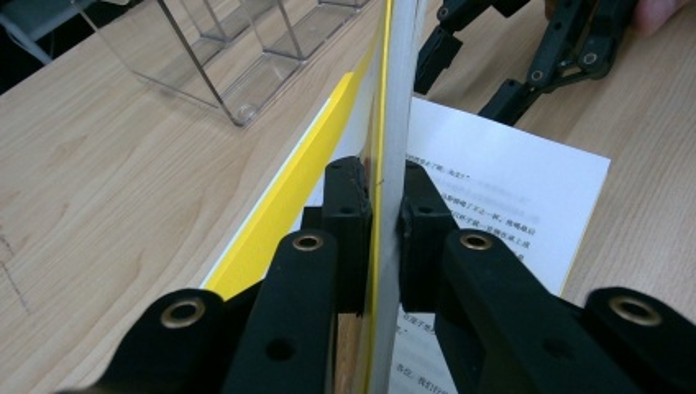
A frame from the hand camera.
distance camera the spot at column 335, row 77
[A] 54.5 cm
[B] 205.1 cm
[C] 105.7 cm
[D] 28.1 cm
D
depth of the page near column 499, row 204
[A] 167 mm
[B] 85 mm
A
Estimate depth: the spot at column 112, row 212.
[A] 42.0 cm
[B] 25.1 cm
B
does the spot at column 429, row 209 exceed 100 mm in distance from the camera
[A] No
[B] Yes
A
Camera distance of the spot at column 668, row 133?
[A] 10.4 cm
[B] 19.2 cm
B
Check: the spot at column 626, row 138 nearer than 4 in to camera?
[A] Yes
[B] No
B
